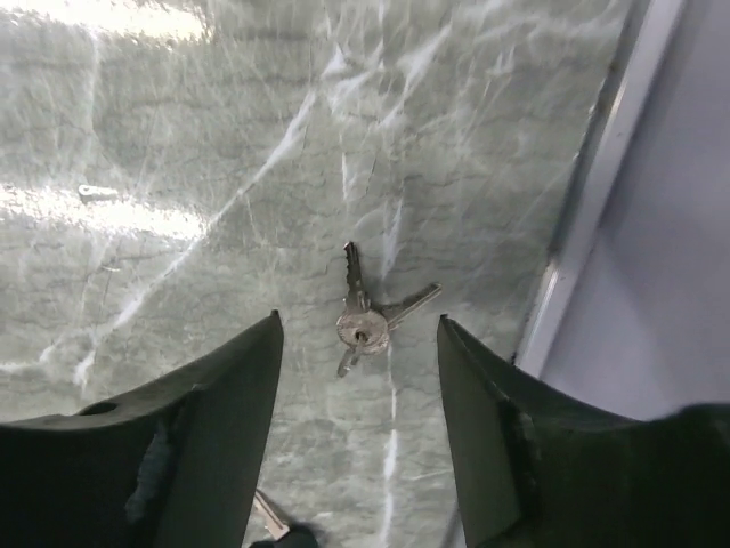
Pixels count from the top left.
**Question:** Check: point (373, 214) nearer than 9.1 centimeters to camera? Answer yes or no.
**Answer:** No

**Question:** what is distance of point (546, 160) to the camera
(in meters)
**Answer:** ~0.154 meters

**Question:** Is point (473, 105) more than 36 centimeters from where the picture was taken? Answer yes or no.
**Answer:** No

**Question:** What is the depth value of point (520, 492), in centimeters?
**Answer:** ~6.2 centimeters

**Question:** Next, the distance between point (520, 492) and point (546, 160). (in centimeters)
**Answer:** ~12.2 centimeters

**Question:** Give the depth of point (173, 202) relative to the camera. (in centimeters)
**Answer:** ~16.0 centimeters

